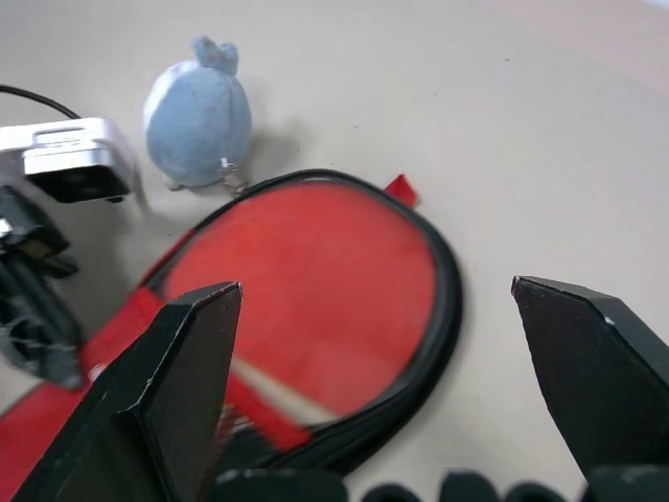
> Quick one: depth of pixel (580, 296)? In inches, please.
Around 3.1 in.
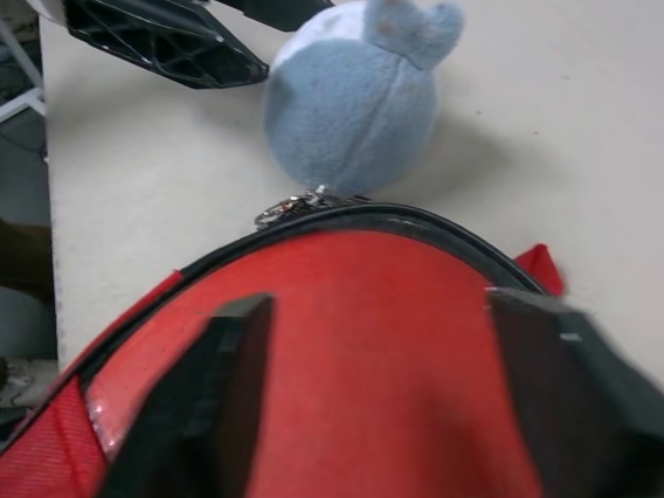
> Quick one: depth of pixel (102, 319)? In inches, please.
Around 7.9 in.
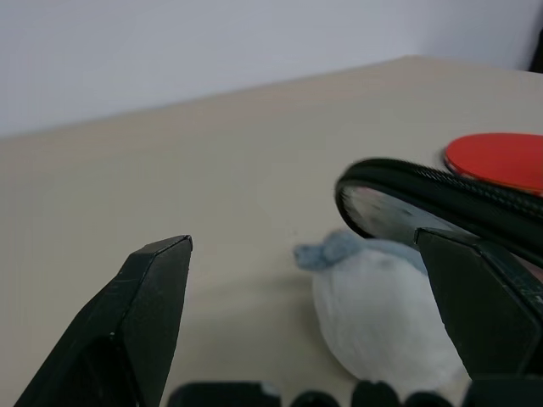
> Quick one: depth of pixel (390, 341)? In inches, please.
Around 5.1 in.
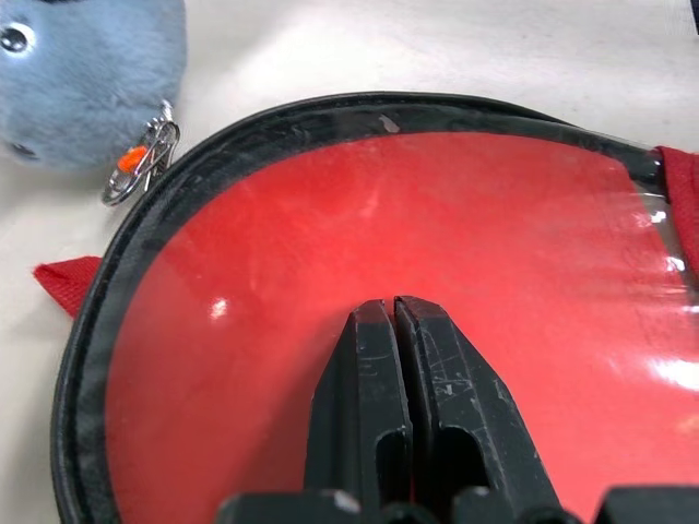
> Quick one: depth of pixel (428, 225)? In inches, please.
Around 4.7 in.
